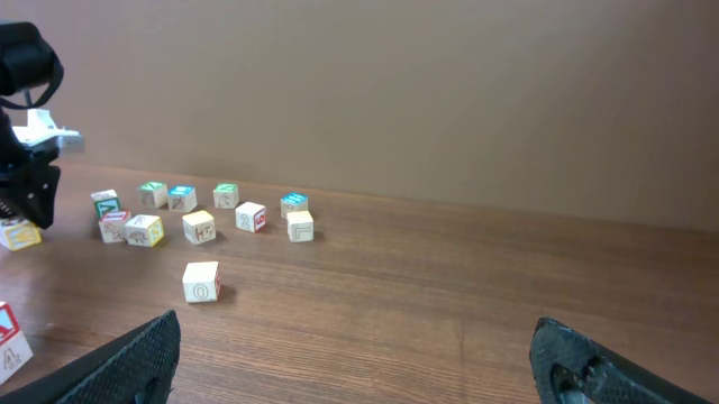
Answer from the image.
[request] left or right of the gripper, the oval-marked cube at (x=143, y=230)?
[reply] left
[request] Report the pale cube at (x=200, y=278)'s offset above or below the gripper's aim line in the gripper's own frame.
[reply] 5.8 inches down
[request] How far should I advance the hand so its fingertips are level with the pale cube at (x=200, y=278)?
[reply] ~8.7 inches
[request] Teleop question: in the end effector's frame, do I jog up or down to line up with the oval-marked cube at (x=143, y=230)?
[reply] down
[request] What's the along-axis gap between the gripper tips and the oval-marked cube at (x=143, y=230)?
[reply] ~12.5 inches
